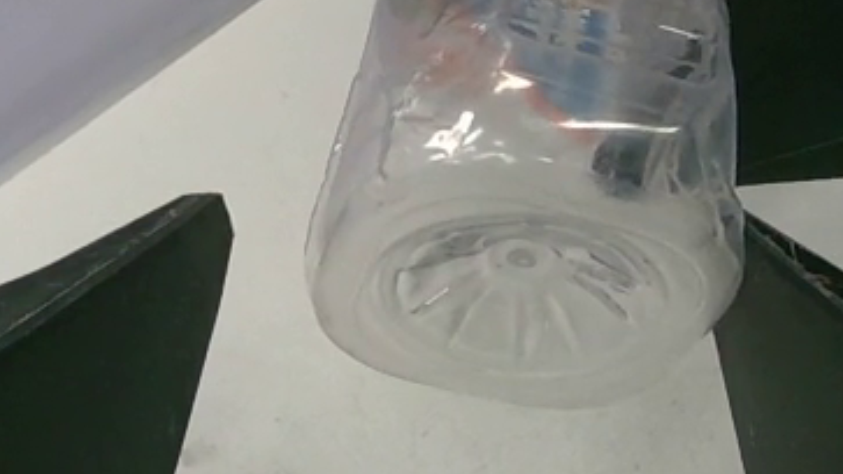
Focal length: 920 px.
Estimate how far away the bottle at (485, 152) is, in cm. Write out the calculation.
Real span ~ 5.6 cm
Opposite edges: (331, 162), (732, 137)
Span in the image = sqrt((732 - 331)**2 + (162 - 137)**2) = 402 px
Distance = focal length * real span / span in the image = 920 * 5.6 / 402 = 12.8 cm
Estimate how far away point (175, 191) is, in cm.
59.7
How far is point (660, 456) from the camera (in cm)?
45.1
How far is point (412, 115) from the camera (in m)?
0.12
